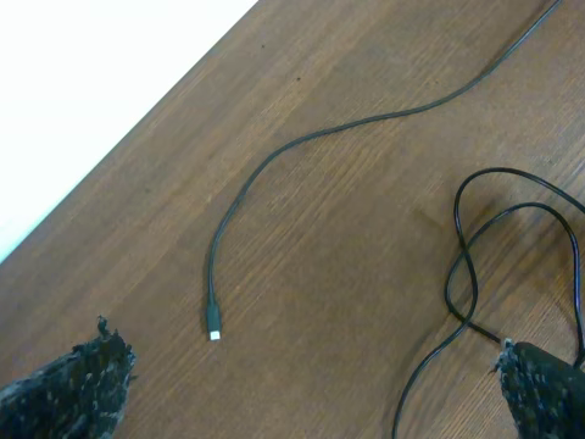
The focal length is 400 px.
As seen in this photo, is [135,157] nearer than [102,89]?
No

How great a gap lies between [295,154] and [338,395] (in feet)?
0.733

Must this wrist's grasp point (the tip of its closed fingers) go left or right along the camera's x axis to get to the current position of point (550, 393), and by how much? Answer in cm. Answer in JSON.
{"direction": "right", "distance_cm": 4.5}

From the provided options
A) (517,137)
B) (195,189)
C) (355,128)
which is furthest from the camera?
(195,189)

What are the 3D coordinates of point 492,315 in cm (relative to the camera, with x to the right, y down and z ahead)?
(15.7, 7.5, 29.6)

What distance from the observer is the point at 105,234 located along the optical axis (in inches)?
16.77

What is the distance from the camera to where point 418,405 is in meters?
0.290

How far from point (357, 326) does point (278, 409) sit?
0.300ft

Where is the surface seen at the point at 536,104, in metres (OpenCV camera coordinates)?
(0.223, -0.105, 0.342)

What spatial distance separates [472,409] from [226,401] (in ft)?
0.639

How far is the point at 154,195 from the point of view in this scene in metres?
0.426

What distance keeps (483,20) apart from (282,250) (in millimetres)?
311

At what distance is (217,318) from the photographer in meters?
0.353

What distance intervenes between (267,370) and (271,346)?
1.9 centimetres

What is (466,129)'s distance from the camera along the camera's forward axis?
35.4 centimetres

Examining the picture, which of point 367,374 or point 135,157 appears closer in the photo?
point 367,374

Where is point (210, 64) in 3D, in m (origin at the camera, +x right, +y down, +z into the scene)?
(-0.095, -0.181, 0.470)

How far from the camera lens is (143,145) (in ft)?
1.490

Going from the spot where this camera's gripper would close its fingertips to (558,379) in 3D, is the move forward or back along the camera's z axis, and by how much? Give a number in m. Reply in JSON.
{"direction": "back", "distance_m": 0.022}

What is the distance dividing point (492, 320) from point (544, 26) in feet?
0.960

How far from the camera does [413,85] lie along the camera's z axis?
0.385 m

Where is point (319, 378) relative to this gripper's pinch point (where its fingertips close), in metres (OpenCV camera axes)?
(0.016, 0.094, 0.222)

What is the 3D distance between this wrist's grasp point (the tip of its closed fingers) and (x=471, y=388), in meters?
0.245

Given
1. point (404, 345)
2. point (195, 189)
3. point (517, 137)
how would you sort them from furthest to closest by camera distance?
point (195, 189) > point (517, 137) > point (404, 345)

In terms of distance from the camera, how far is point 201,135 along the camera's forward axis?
17.16 inches

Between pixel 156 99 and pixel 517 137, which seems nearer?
pixel 517 137

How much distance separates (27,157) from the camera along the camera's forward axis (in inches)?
16.15
